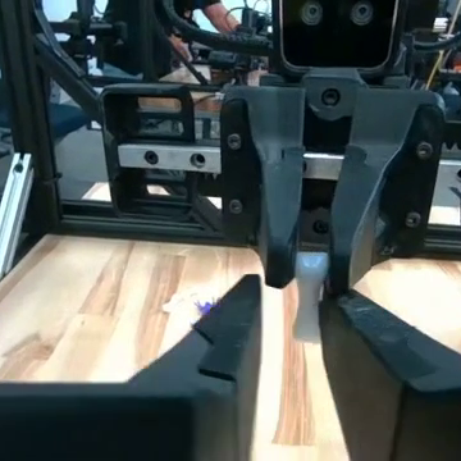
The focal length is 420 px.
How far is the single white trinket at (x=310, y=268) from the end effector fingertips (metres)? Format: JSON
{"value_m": 0.011}
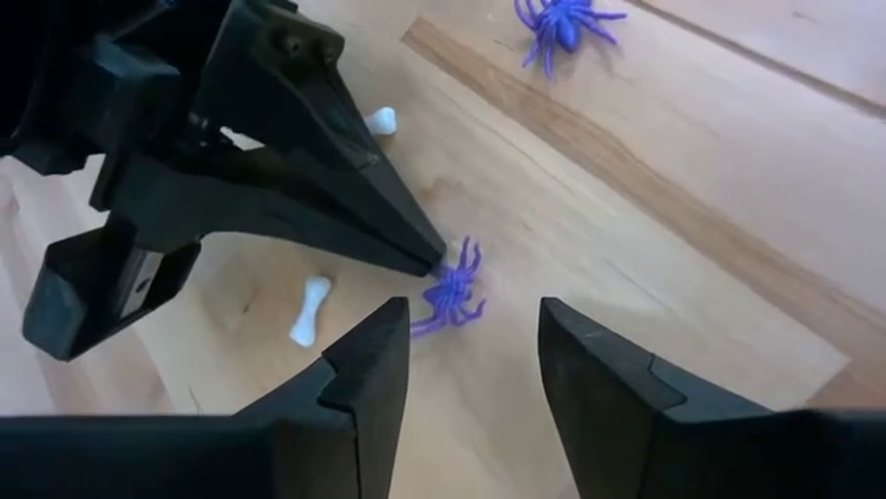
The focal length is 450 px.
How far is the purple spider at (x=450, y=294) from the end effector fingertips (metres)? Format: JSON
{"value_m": 0.029}
